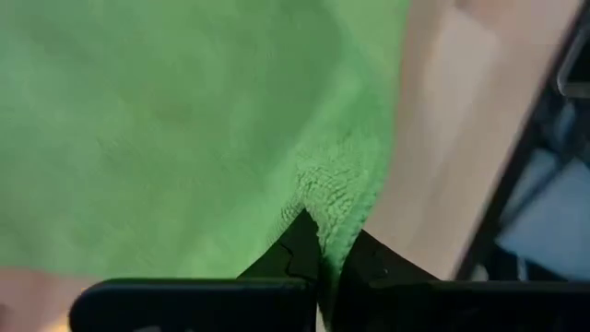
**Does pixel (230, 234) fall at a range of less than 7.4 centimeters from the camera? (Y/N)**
N

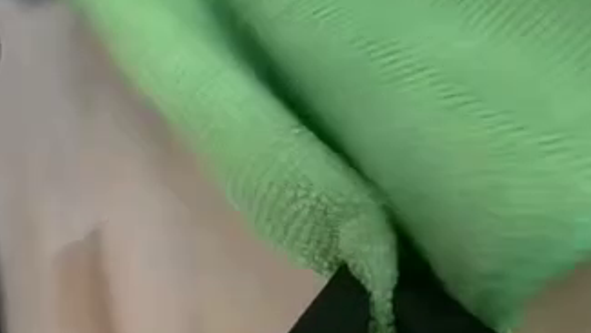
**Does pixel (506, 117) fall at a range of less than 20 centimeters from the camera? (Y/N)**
Y

